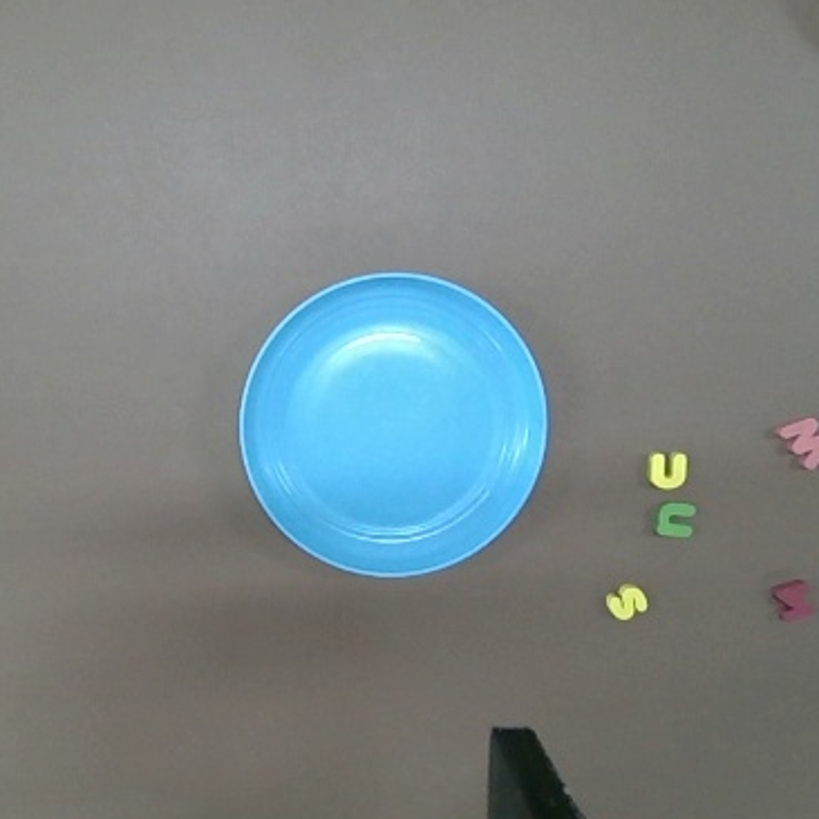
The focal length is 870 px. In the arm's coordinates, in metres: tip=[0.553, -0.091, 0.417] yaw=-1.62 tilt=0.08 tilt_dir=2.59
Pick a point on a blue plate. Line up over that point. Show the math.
Blue plate: at (397, 403)
Spot straight below the gripper: (299, 416)
Error right in the image ≈ 0.066 m
Error up in the image ≈ 0.007 m
Image right, in the arm's axes = (cos(yaw), sin(yaw)) = (cos(-1.62), sin(-1.62)) = (-0.049, -0.999)
Image up, in the arm's axes = (-sin(yaw), cos(yaw)) = (0.999, -0.049)
Move = error right · image right + error up · image up = 0.066 · (-0.049, -0.999) + 0.007 · (0.999, -0.049) = (0.004, -0.066) m
New position = tip + move = (0.553, -0.091) + (0.004, -0.066) = (0.557, -0.157) m
Distance to move = √(0.004² + (-0.066)²) = 0.066 m
Already lined up (within 0.02 m)? 0.066 ≥ 0.02, so no
